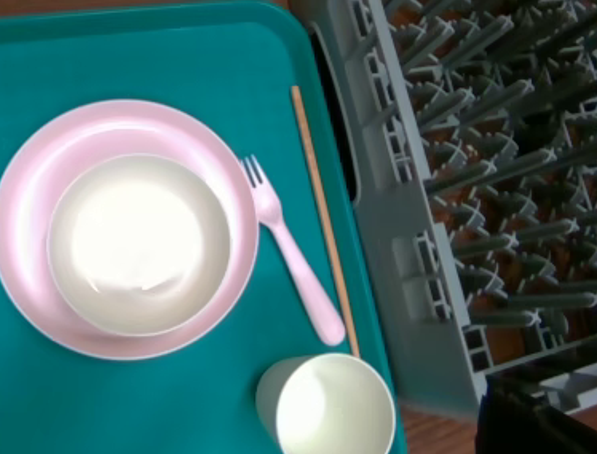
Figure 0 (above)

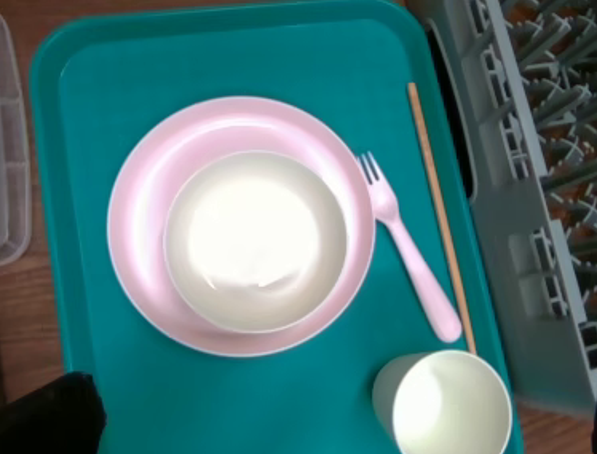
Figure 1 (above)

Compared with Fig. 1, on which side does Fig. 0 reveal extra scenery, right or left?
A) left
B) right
B) right
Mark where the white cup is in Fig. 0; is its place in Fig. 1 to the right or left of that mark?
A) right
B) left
A) right
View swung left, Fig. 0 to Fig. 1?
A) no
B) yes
B) yes
